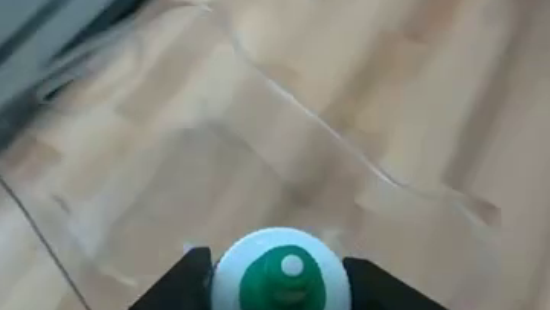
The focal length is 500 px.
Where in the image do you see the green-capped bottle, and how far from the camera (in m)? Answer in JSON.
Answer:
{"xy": [280, 301], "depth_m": 0.087}

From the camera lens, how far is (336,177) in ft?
1.22

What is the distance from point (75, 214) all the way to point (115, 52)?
0.554 feet

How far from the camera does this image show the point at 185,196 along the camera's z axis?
0.37m

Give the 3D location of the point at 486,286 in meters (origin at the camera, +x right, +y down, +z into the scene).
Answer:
(0.136, 0.085, 0.324)

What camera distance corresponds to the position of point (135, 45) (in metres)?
0.46

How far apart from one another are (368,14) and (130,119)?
238 millimetres

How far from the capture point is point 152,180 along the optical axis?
37.4cm

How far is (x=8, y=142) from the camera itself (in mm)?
395

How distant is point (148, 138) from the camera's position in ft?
1.30

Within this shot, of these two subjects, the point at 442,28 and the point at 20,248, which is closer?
the point at 20,248

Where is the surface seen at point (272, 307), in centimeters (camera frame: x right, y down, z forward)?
(-0.1, 2.7, 8.8)

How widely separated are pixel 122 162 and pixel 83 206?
47mm

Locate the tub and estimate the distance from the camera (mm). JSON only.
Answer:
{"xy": [200, 151], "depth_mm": 389}

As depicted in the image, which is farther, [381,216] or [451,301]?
[381,216]

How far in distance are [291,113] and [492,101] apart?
0.16 metres

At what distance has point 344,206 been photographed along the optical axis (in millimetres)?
359

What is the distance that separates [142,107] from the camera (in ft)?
1.36
